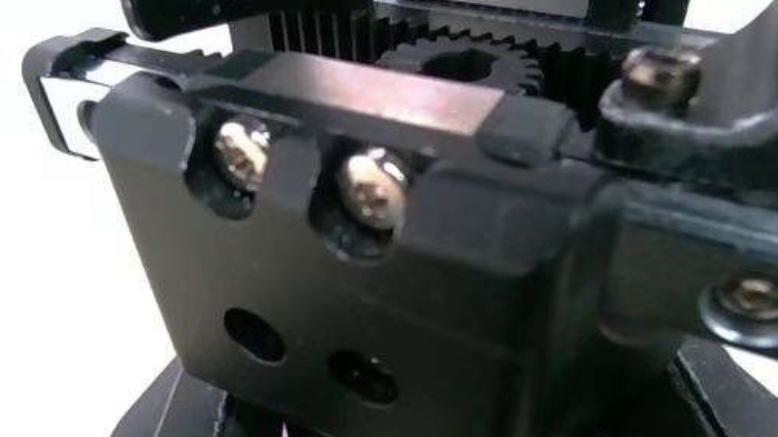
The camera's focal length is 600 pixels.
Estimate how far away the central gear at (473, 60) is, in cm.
6.6
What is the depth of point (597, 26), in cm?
6.3
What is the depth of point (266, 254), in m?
0.048
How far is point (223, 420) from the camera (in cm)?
6.3
